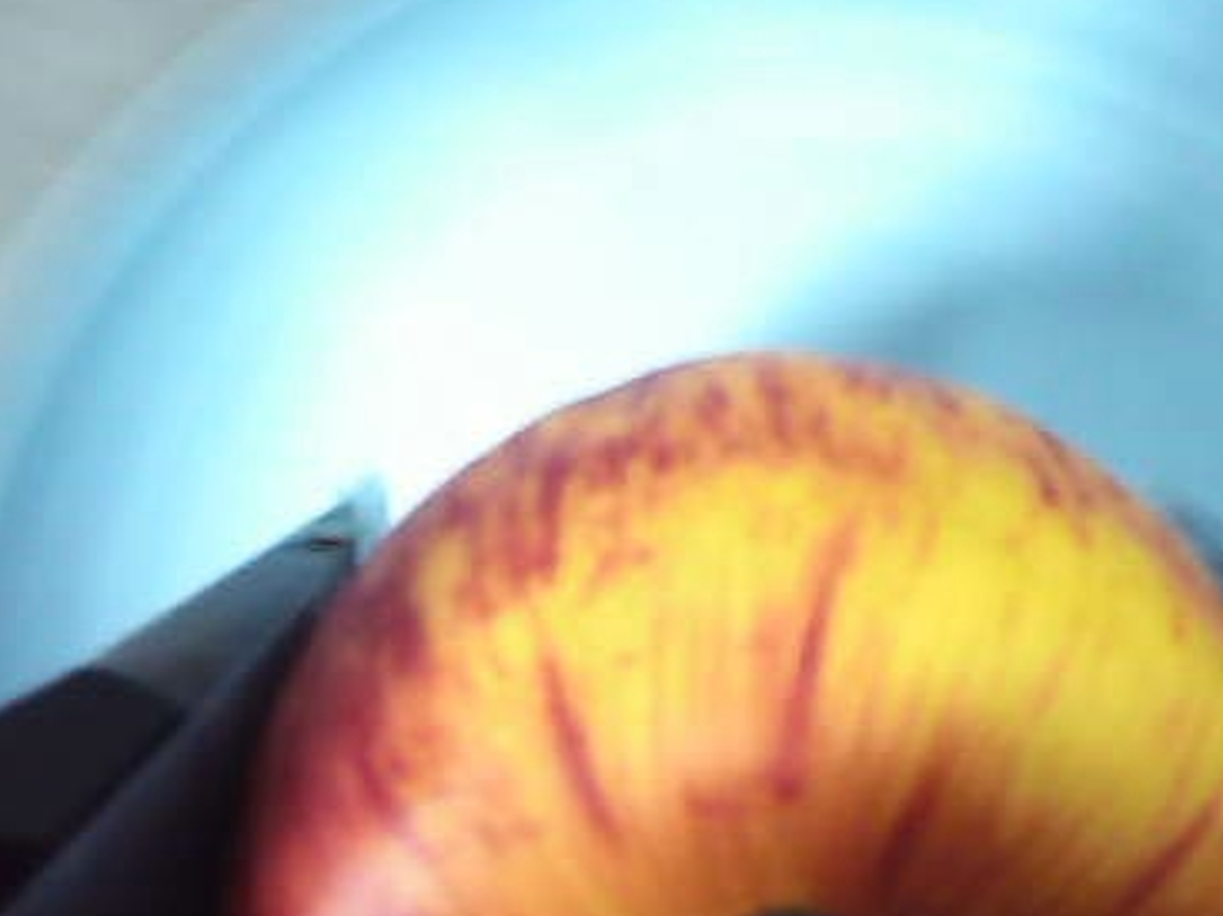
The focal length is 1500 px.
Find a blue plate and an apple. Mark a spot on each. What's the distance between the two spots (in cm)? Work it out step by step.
Blue plate: at (1010, 118), depth ≈ 17.6 cm
Apple: at (773, 636), depth ≈ 7.5 cm
Gap in the image plane ≈ 4.4 cm
Depth gap = 17.6 − 7.5 = 10.1 cm
Distance = √(gap in the image plane² + depth gap²) = √(4.4² + 10.1²) = 11.0 cm
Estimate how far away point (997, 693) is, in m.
0.07
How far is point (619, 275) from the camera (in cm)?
18.2
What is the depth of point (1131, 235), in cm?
17.4
